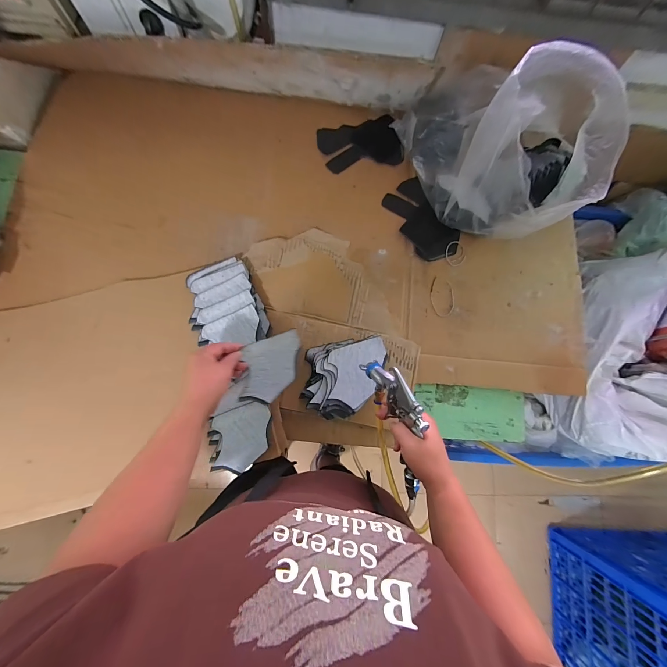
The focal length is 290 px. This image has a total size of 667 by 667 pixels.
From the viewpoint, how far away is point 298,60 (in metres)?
0.531

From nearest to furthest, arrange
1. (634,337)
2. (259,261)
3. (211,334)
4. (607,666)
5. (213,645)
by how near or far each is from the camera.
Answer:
(213,645) → (211,334) → (259,261) → (634,337) → (607,666)

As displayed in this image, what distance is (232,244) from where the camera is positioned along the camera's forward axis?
60.1cm

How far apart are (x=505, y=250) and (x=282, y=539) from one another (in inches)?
25.69

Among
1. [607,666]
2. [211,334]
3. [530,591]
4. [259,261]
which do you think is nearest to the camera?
[211,334]

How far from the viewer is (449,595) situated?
0.716 feet

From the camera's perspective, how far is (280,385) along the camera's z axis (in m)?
0.509

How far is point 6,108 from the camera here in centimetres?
56.2

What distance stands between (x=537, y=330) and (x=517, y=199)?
26.1cm

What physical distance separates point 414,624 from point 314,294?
19.01 inches

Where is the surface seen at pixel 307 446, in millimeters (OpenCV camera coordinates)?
(-110, 489, 1254)

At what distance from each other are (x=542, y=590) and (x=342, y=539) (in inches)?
63.34

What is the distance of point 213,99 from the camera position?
65.2cm

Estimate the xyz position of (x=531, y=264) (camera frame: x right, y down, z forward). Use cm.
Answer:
(42.2, -14.8, 62.0)

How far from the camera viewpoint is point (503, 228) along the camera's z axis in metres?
0.587

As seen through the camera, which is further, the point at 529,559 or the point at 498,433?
the point at 529,559

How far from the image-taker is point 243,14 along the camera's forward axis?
526 mm

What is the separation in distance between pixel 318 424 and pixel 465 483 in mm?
1096

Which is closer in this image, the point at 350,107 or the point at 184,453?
the point at 184,453

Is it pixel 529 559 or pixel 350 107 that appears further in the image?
pixel 529 559

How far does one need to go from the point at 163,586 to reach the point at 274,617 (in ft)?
0.273

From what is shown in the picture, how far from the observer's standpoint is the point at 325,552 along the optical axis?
0.230 meters

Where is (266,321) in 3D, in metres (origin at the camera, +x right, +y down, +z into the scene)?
(-0.128, -0.023, 0.551)
